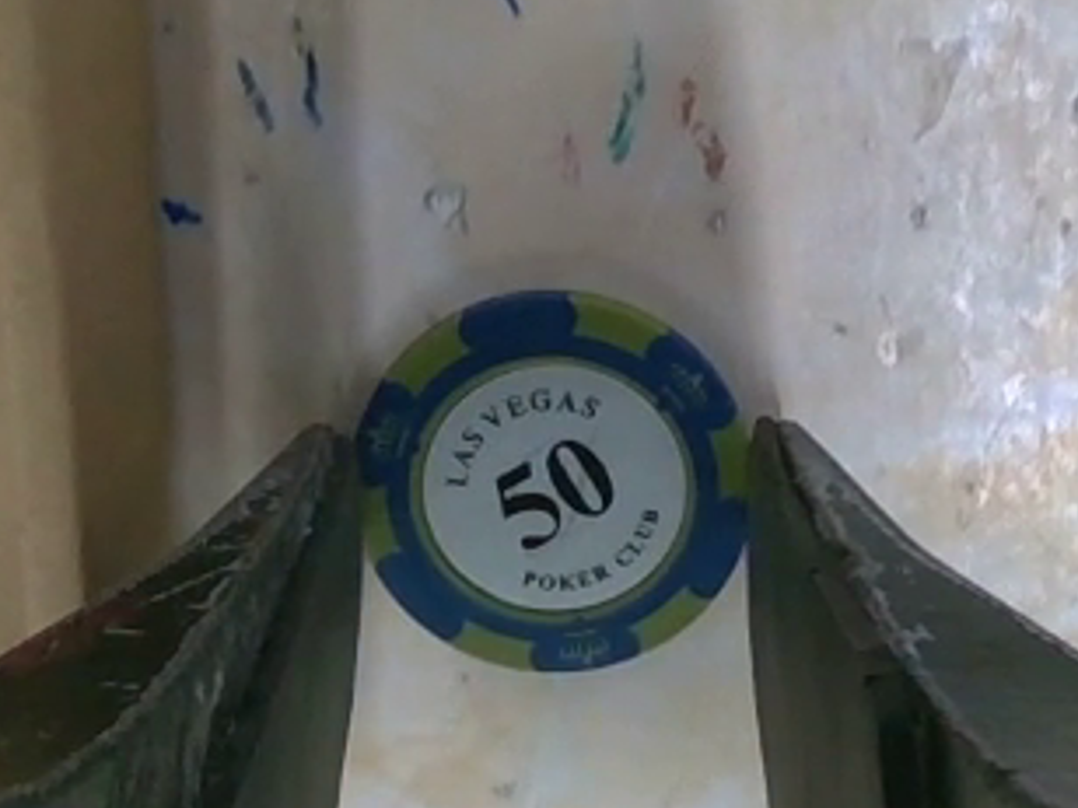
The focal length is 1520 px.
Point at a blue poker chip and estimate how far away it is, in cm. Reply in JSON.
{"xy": [554, 428], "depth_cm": 14.7}
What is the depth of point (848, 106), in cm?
14.3
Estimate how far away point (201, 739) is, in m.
0.075
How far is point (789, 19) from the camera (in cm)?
14.1
